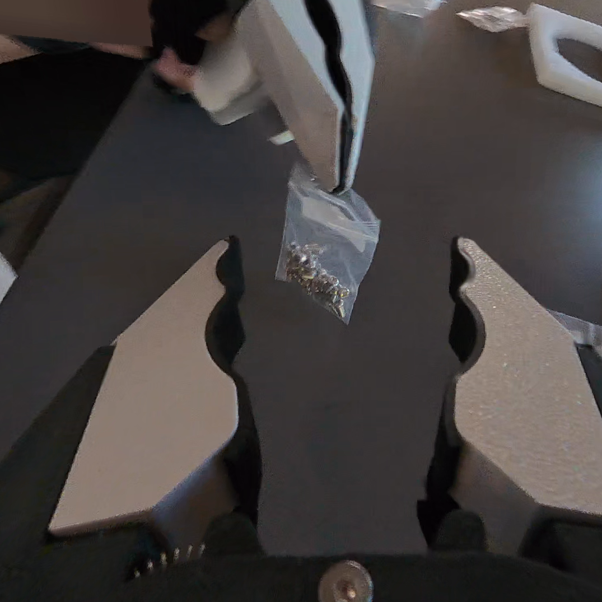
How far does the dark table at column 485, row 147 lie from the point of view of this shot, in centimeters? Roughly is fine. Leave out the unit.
28
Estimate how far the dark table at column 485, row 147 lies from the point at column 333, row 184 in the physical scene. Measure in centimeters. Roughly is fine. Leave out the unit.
18
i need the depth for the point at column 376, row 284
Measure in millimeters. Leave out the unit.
212
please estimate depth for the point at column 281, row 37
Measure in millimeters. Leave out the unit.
143
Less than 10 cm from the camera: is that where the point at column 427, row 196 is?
No
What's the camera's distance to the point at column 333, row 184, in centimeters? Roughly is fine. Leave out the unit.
15
